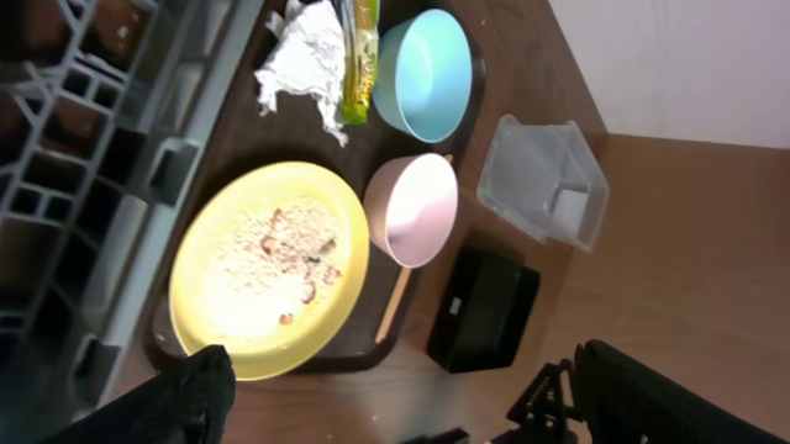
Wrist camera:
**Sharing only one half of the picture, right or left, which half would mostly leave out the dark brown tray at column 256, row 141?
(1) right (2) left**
(1) right

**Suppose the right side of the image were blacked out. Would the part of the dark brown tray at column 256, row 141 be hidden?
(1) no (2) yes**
(1) no

